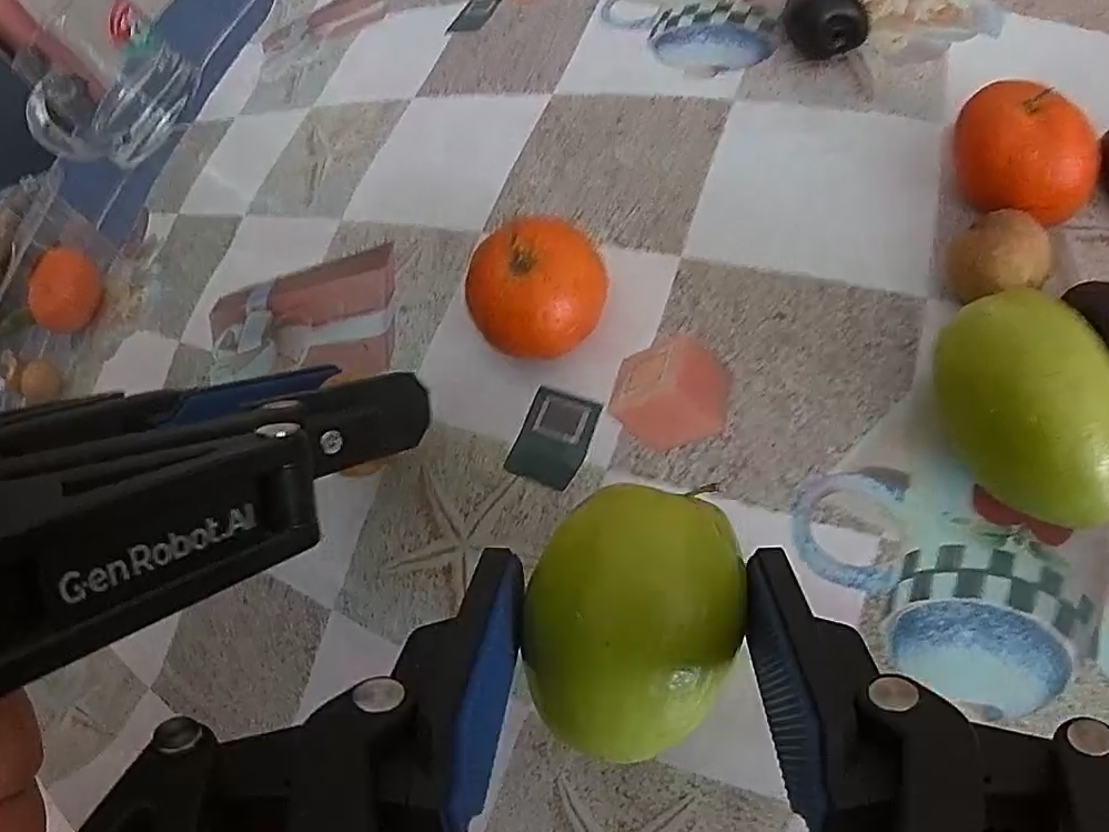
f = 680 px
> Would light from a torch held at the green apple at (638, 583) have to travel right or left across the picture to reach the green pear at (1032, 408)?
right
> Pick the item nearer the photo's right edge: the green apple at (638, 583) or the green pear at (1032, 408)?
the green pear
